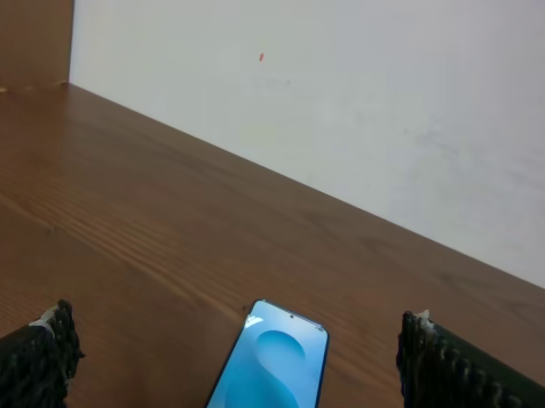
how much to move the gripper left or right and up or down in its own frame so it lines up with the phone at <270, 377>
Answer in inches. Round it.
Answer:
right 1 and down 7
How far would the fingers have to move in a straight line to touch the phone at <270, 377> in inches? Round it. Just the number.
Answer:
8
